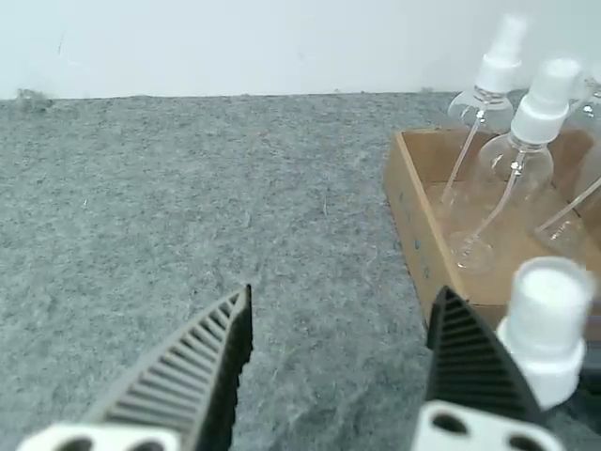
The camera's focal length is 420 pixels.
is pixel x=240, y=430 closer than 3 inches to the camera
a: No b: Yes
a
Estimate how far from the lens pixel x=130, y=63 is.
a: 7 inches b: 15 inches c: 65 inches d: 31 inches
b
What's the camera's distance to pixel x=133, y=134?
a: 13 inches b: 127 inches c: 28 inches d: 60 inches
a
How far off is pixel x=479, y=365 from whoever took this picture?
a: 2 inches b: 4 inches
b
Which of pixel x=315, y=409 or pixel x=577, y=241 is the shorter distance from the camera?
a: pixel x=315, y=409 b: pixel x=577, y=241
a
